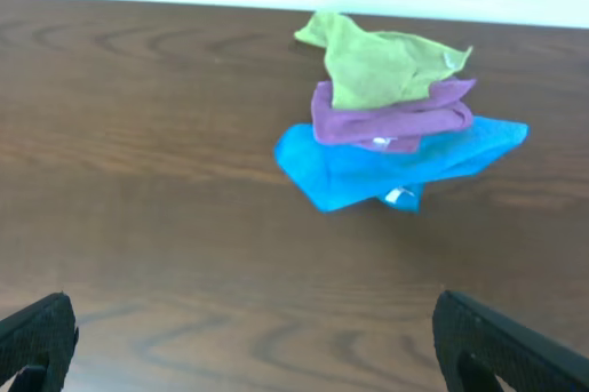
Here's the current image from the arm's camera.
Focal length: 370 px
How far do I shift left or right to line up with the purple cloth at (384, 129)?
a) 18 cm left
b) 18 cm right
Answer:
b)
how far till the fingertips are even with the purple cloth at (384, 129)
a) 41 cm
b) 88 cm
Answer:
a)
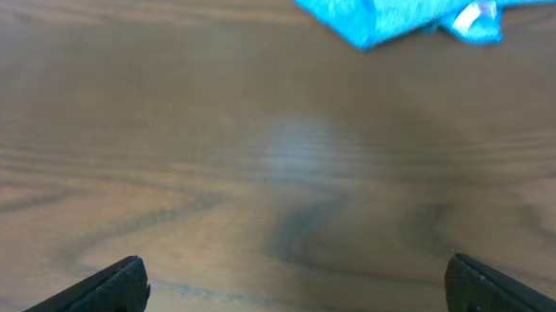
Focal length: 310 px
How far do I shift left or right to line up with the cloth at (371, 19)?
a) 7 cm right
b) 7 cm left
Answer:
a)
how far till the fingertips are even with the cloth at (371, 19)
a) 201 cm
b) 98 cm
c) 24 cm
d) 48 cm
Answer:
c)
